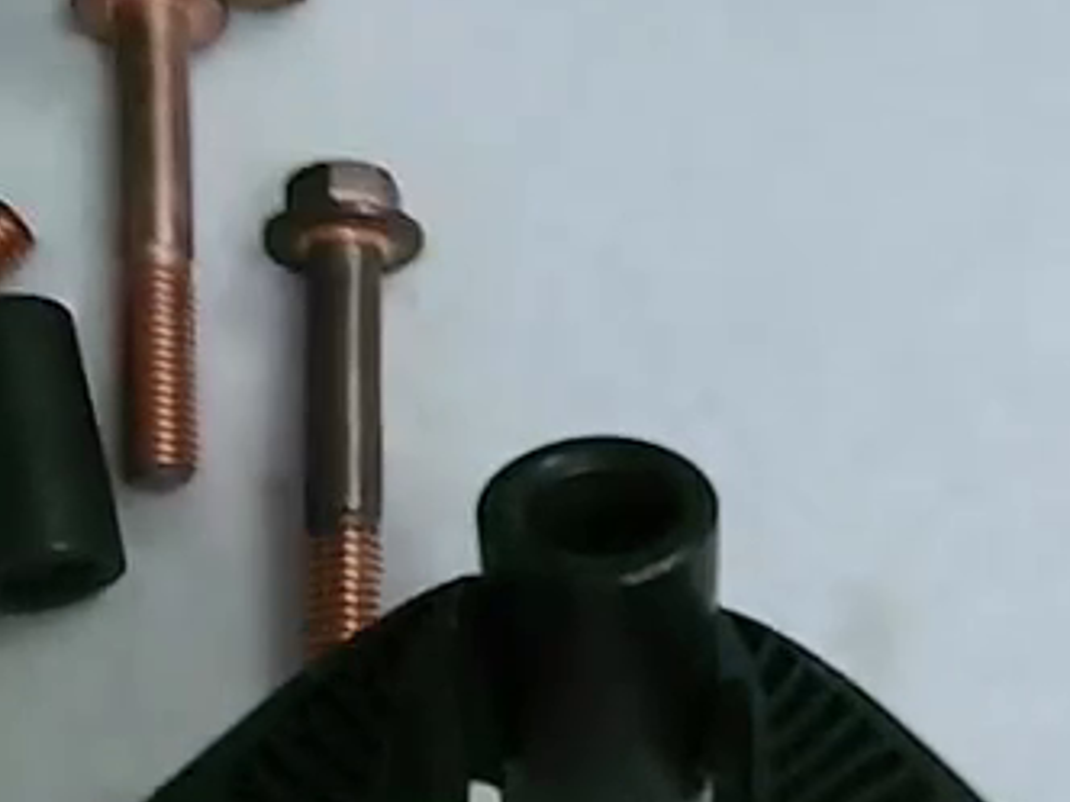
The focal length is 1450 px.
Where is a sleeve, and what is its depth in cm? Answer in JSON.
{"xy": [610, 684], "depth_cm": 11.8}
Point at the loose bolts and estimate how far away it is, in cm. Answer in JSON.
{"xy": [346, 381], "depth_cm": 18.2}
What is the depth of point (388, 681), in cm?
11.6
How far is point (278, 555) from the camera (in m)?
0.182
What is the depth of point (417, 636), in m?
0.121
